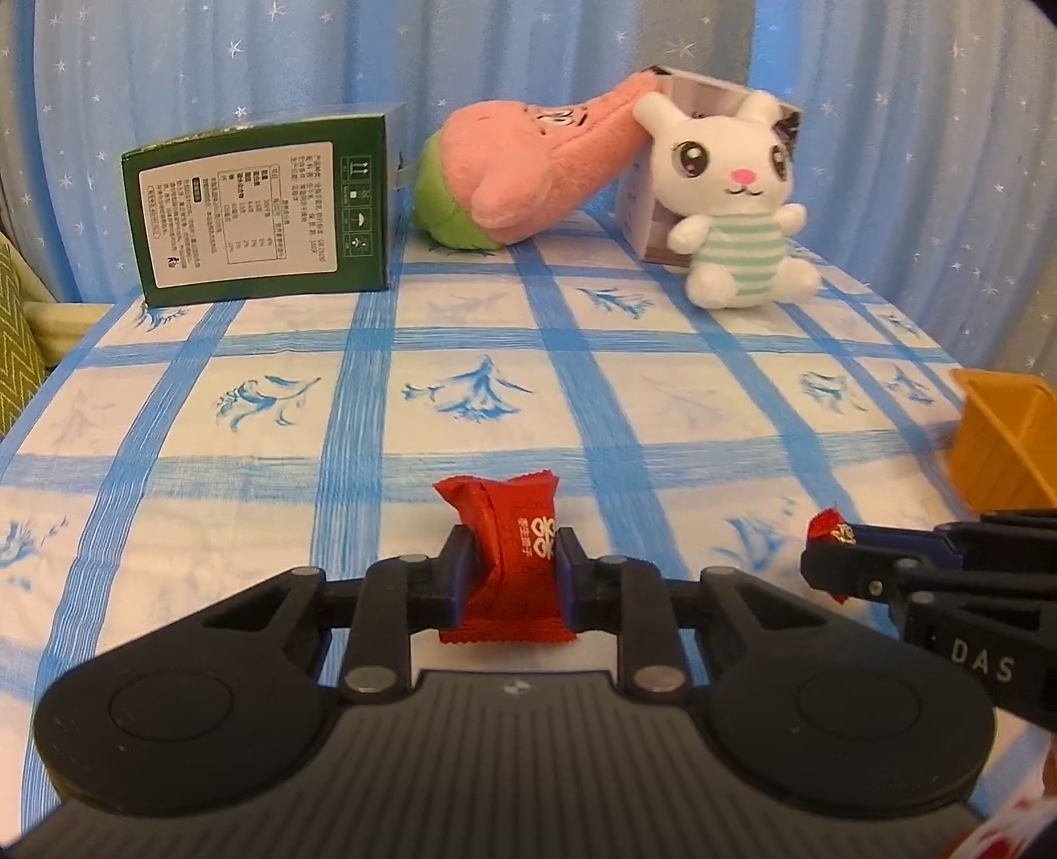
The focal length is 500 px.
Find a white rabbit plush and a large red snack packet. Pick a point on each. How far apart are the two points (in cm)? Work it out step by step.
White rabbit plush: pixel (721, 171), depth ≈ 31.3 cm
Large red snack packet: pixel (508, 517), depth ≈ 15.0 cm
Difference across the image ≈ 26.5 cm
Depth difference = 31.3 - 15.0 = 16.3 cm
Straight-line distance = √(difference across the image² + depth difference²) = √(26.5² + 16.3²) = 31.1 cm
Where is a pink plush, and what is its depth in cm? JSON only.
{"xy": [519, 165], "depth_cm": 34.7}
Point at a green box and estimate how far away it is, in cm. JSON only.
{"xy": [284, 204], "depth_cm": 28.8}
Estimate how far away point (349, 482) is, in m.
0.20
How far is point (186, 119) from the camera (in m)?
0.56
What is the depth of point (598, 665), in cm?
15.3
